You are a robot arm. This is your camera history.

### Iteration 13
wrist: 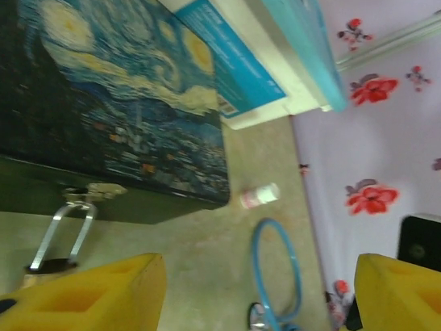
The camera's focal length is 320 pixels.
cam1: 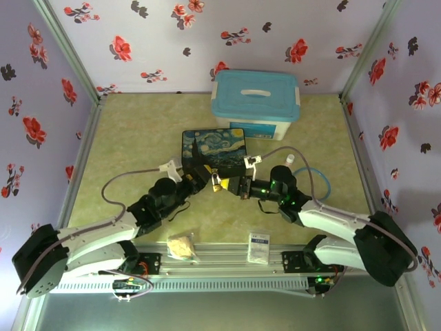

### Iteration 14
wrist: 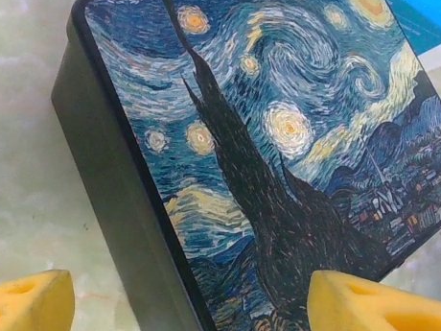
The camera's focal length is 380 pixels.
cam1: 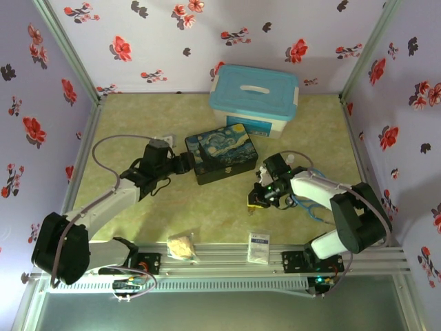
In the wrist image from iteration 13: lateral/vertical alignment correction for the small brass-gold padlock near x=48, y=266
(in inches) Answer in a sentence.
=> Move 5.1 inches to the left and 3.2 inches down to align with the small brass-gold padlock near x=48, y=266.
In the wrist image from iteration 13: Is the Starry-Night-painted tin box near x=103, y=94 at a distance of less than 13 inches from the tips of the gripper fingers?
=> Yep
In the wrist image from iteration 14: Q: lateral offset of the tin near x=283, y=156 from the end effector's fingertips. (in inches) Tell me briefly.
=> Looks like 1.8 inches to the right.
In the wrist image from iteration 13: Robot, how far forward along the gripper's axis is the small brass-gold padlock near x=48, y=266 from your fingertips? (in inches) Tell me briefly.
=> 2.4 inches or so.
